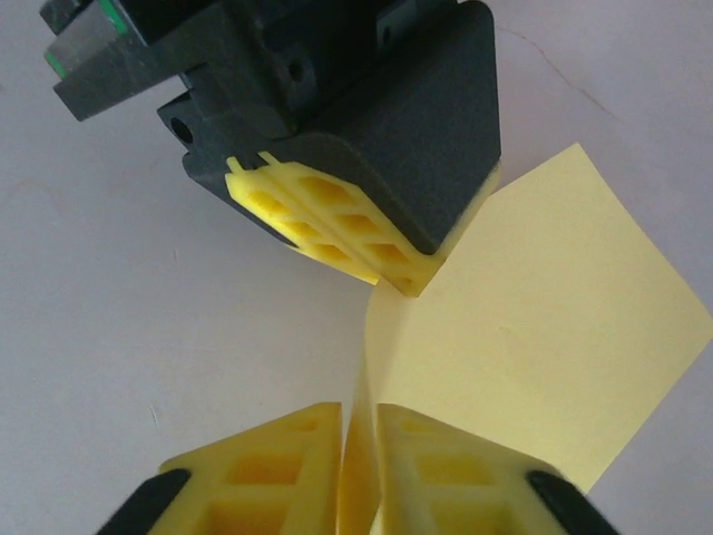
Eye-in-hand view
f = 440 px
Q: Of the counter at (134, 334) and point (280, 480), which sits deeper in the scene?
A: the counter at (134, 334)
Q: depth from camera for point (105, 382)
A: around 124 mm
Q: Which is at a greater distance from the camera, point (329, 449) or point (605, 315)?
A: point (605, 315)
